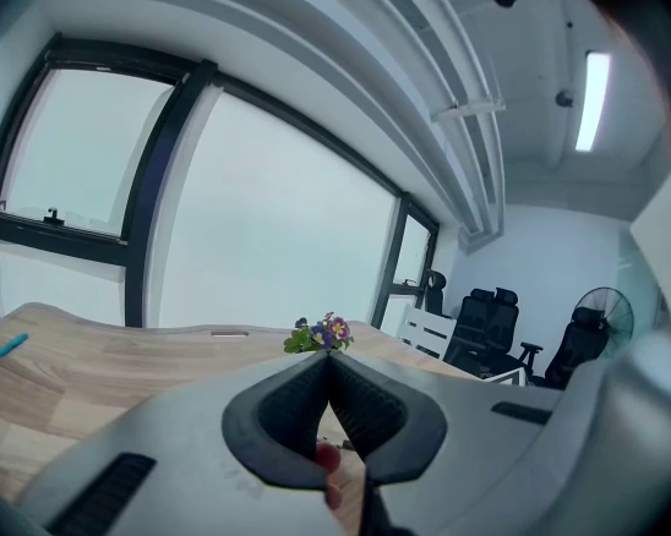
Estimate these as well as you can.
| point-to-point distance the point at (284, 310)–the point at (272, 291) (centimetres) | 15 |
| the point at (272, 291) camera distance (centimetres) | 101 |
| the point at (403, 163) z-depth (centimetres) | 111 |
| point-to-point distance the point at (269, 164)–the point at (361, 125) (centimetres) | 53 |
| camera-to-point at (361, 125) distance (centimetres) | 84 |
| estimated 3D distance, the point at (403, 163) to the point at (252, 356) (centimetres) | 134 |
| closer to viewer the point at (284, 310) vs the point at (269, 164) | point at (269, 164) |
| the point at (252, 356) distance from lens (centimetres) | 44 |
